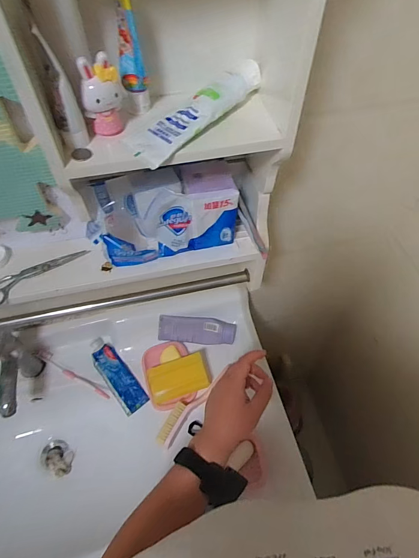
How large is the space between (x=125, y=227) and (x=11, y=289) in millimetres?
177

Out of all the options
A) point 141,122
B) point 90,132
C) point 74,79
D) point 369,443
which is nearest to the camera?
point 74,79

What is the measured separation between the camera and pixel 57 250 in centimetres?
53.5

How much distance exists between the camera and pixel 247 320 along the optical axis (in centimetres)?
78.3

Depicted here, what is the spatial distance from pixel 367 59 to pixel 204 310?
53.0 centimetres

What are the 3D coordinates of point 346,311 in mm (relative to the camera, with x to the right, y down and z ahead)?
(429, 102, 1105)

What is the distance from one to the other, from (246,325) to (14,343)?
17.64 inches

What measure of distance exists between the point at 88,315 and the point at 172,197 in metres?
0.422

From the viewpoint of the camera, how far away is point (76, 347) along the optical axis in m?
0.783

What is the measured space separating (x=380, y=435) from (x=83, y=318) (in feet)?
3.196

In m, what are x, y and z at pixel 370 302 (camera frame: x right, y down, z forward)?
(0.458, 0.066, 1.008)

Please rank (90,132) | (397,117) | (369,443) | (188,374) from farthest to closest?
(369,443) → (188,374) → (397,117) → (90,132)

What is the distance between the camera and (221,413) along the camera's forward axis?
47.6cm

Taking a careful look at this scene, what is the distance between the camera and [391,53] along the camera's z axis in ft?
1.455

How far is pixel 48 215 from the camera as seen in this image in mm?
476

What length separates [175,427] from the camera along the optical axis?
651mm

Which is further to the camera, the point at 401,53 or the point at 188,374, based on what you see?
the point at 188,374

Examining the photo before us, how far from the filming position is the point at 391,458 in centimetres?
107.6

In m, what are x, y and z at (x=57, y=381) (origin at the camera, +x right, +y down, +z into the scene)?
(-0.324, 0.220, 0.755)

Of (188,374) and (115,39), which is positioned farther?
(188,374)

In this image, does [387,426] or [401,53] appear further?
[387,426]

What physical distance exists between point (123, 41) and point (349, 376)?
1.157m

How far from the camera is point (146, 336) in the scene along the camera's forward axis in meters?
0.763
